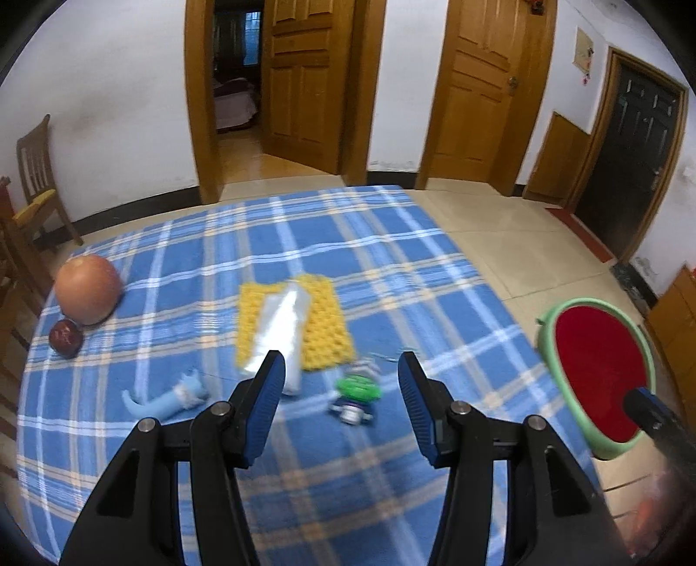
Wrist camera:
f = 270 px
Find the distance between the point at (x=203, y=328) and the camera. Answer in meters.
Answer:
The point at (x=203, y=328) sits about 0.20 m away.
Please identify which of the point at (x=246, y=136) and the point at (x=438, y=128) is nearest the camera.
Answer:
The point at (x=438, y=128), I think.
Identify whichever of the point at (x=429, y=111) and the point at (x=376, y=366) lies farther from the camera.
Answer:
It's the point at (x=429, y=111).
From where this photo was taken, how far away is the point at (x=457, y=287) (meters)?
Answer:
0.25 m.
